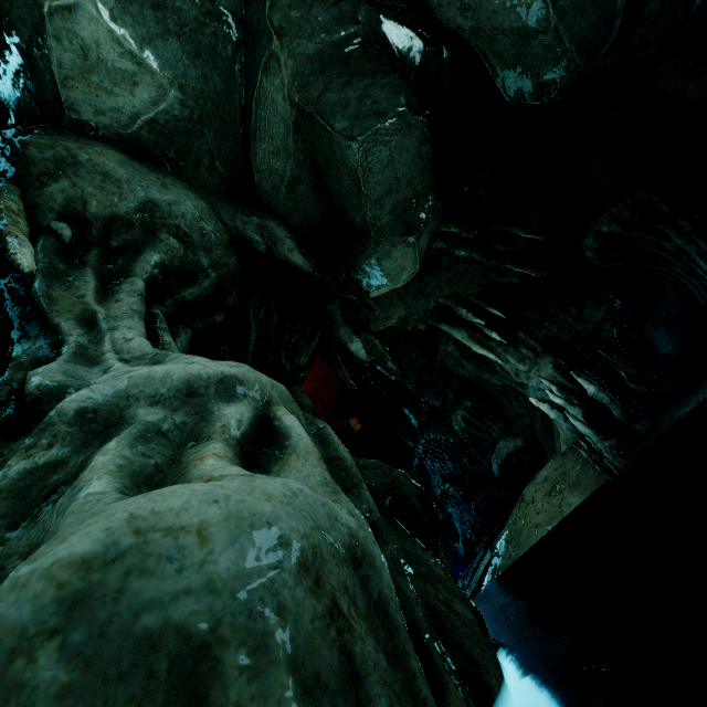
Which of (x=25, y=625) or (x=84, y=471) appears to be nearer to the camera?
(x=25, y=625)

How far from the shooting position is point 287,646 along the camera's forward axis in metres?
0.77

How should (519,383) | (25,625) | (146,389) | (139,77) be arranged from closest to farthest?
(25,625)
(146,389)
(139,77)
(519,383)

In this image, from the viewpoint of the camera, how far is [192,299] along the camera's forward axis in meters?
3.60

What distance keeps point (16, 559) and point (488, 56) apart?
19.3 ft

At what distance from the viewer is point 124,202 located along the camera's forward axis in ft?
10.1

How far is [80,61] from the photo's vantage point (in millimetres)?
2963

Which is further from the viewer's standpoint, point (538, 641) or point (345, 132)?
point (538, 641)

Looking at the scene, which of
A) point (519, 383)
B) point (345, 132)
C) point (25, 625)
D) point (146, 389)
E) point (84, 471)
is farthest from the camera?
point (519, 383)

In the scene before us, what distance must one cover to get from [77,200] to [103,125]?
949 millimetres

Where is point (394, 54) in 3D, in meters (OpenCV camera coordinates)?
(0.55, -3.94, 4.66)

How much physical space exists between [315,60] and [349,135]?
0.87 meters

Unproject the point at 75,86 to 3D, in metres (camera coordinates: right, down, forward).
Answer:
(-2.39, -2.30, 3.04)

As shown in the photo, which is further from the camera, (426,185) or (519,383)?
(519,383)

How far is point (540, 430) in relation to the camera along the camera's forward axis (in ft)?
29.8

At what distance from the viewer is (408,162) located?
196 inches

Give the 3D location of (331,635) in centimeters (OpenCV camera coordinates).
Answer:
(-5, 71, 89)

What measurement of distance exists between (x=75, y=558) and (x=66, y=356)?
69.5 inches

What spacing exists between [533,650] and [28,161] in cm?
607

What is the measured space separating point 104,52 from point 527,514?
9074 millimetres

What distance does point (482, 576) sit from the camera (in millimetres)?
7793

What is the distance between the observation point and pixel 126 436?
54.2 inches

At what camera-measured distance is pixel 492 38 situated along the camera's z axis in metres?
3.90
